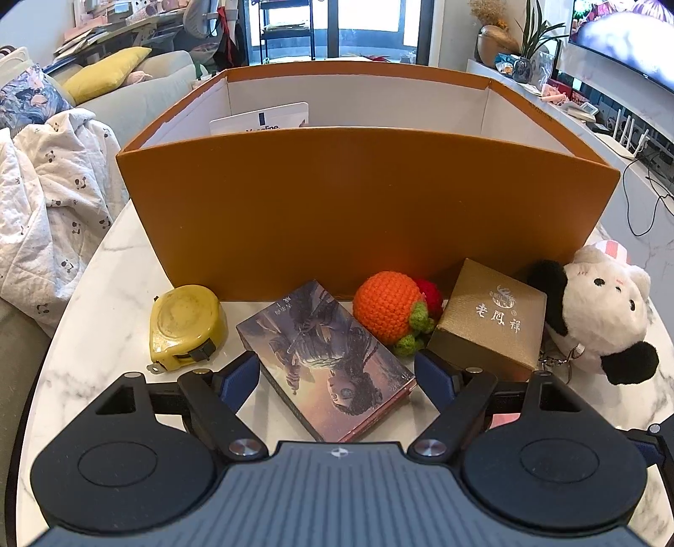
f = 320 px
Does the photo show a large orange box?
Answer: yes
Locate the gold gift box with one point.
Answer: (x=490, y=324)
Estimate the distance between the camera and the black-and-white plush toy.
Answer: ~5.3 inches
Not the pixel distance, the real one: how far is the marble table @ (x=105, y=294) from pixel (x=423, y=134)?
Answer: ~10.4 inches
